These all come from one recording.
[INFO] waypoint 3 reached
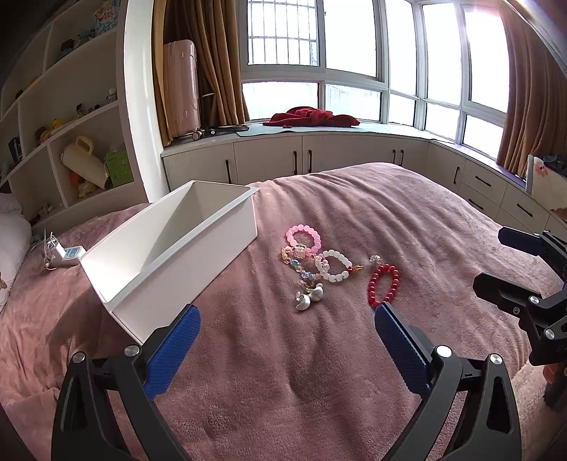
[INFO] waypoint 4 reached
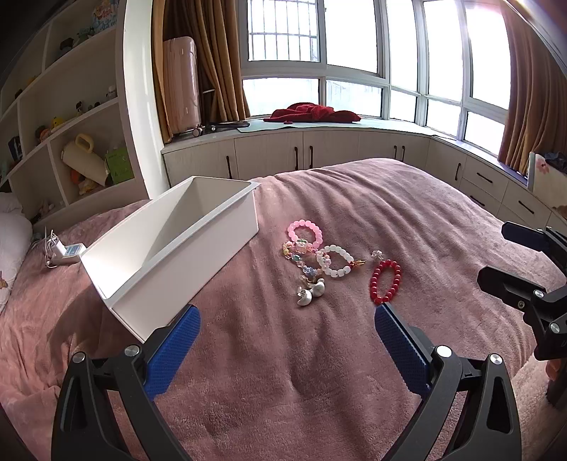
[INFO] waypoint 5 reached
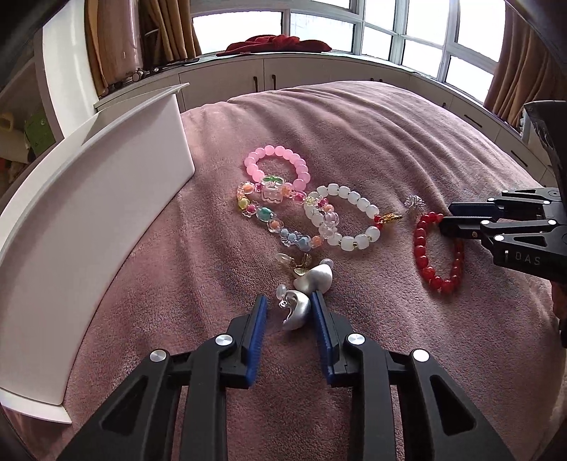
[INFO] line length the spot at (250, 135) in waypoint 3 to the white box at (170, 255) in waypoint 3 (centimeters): 90.2
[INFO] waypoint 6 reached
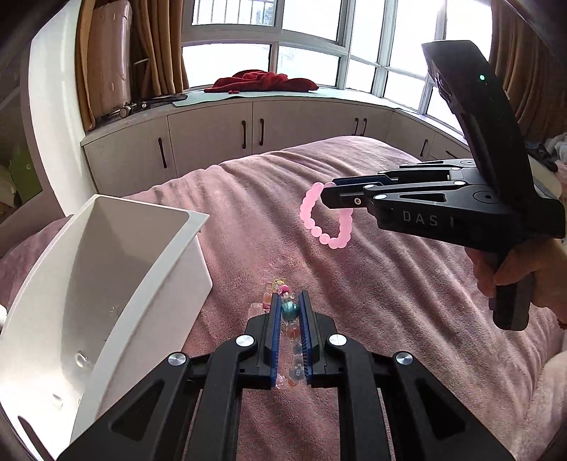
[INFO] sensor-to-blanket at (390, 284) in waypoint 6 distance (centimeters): 22.9
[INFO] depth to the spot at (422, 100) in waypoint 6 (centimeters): 135.4
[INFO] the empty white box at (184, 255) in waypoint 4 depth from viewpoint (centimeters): 25.7
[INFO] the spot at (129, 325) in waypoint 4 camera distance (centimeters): 19.8
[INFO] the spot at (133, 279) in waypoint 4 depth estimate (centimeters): 19.1
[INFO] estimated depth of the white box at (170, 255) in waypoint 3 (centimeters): 22.7
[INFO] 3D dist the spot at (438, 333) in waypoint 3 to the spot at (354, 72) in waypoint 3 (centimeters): 205.5
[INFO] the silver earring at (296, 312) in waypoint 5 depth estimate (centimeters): 11.3
